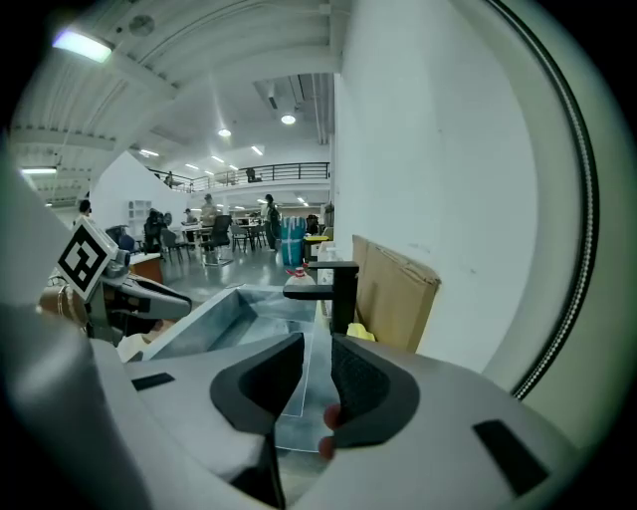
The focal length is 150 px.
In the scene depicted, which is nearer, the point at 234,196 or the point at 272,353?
the point at 272,353

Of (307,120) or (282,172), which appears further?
(282,172)

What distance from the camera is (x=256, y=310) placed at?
22.91 inches

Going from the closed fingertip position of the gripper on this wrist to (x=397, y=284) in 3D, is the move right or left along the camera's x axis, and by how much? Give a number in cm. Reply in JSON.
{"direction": "right", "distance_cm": 13.8}

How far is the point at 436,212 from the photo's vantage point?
162mm

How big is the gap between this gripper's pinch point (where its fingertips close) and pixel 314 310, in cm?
48.4

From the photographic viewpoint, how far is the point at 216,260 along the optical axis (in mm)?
2980

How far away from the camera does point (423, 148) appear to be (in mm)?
173

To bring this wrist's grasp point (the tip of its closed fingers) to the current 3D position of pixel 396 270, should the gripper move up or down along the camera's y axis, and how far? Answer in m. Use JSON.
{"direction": "up", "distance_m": 0.033}

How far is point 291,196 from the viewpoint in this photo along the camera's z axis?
611.2cm

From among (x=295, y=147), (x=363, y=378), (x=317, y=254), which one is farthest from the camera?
(x=295, y=147)

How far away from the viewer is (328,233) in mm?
3038

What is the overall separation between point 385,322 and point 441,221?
201 mm

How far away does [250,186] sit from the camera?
5.63m

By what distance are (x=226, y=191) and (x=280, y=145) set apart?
2976mm

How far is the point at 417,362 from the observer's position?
0.06 metres

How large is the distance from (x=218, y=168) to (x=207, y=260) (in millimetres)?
4679

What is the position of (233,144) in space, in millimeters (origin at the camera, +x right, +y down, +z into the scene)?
(-3364, -4467, 4609)

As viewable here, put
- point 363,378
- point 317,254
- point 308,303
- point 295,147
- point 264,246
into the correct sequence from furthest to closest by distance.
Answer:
point 295,147 → point 264,246 → point 317,254 → point 308,303 → point 363,378

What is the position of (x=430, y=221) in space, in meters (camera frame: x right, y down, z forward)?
(0.154, -0.051, 0.177)

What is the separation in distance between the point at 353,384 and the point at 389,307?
21.0 cm

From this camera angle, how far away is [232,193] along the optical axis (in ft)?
18.17

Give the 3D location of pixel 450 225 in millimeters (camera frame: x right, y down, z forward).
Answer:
(147, -37, 134)

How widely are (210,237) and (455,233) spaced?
3.44 meters

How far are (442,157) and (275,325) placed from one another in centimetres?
64.9

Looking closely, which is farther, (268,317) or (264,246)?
(264,246)

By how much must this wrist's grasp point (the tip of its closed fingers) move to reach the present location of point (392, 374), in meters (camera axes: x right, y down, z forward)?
(0.039, -0.003, -0.055)
